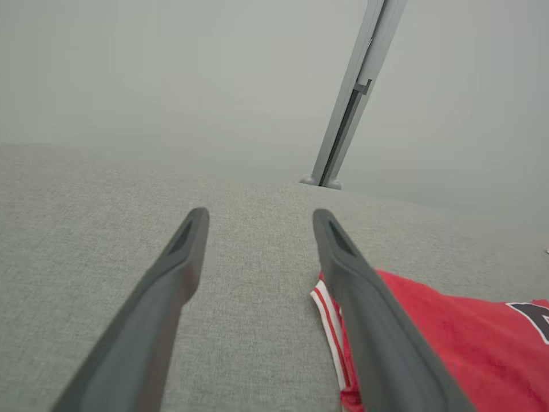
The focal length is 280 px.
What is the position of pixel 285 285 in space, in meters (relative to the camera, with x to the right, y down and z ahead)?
(0.009, 0.068, 0.241)

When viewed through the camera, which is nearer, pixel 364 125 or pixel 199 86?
pixel 199 86

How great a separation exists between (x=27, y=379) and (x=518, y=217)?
1.13 meters

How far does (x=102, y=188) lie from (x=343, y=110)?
542mm

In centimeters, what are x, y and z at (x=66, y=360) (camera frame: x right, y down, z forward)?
(-12.3, 9.1, 15.9)

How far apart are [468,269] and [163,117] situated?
63.6 cm

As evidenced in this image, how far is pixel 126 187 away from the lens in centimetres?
32.2

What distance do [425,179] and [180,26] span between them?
710 mm

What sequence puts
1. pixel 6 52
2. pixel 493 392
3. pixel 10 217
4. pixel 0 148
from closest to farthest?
pixel 493 392 < pixel 10 217 < pixel 0 148 < pixel 6 52

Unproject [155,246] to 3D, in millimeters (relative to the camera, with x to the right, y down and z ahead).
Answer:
(-106, 36, 247)

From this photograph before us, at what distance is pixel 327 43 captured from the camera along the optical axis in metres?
0.57

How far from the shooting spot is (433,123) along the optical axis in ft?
2.25

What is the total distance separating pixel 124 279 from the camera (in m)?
0.21

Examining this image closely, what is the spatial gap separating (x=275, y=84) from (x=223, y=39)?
0.14 m

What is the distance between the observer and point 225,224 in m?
0.30

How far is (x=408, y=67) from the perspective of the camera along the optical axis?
0.61 m

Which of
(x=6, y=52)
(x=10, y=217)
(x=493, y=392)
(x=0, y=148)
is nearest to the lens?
(x=493, y=392)

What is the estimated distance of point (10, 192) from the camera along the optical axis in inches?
10.72

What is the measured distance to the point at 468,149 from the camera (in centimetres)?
72.5

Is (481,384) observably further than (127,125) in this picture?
No

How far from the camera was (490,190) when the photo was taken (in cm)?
79.5

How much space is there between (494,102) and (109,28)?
0.88 meters
